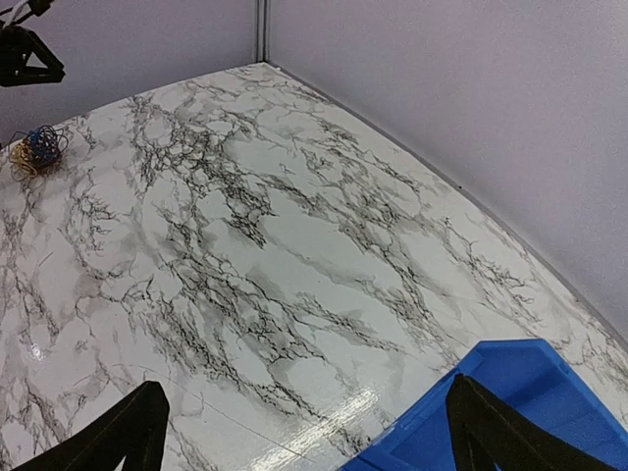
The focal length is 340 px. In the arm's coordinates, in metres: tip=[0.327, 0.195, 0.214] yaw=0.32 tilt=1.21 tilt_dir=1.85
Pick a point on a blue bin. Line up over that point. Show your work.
Blue bin: at (522, 372)
Where the gripper would land: (282, 459)
Gap right in the image ≈ 0.193 m
Gap up in the image ≈ 0.041 m
Image right, in the arm's axes = (cos(yaw), sin(yaw)) = (cos(0.32), sin(0.32)) = (0.949, 0.315)
Image up, in the arm's axes = (-sin(yaw), cos(yaw)) = (-0.315, 0.949)
Move = gap right × image right + gap up × image up = 0.193 × (0.949, 0.315) + 0.041 × (-0.315, 0.949) = (0.170, 0.100) m
Target = tip + move = (0.327, 0.195) + (0.170, 0.100) = (0.497, 0.295) m
Distance to move = √(0.170² + 0.100²) = 0.197 m
Lined up before the move (within 0.02 m)? 0.197 ≥ 0.02, so no
